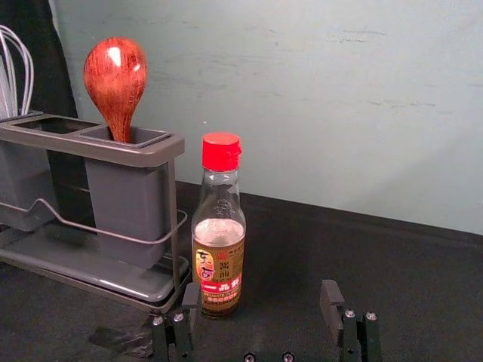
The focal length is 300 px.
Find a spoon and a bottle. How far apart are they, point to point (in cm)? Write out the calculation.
Spoon: pixel (115, 65), depth ≈ 24.2 cm
Bottle: pixel (219, 225), depth ≈ 23.8 cm
Difference across the image ≈ 15.6 cm
Depth difference = 24.2 - 23.8 = 0.4 cm
Total distance = √(difference across the image² + depth difference²) = √(15.6² + 0.4²) = 15.6 cm
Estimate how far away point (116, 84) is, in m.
0.243
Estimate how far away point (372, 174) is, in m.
0.753
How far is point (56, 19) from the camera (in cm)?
81.2
